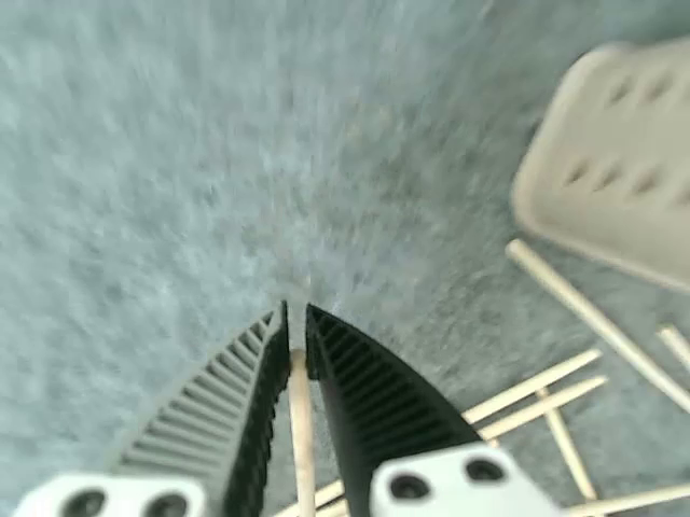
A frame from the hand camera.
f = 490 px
hey which is further back, the surface at 125,109 or the surface at 552,423
(a) the surface at 125,109
(b) the surface at 552,423
b

Where along the depth axis is the surface at 263,77, counting from the camera?
(a) 0.046 m
(b) 0.087 m
(c) 0.164 m
(d) 0.309 m
c

Depth estimate for the surface at 267,83, please.
(a) 0.165 m
(b) 0.034 m
(c) 0.075 m
a

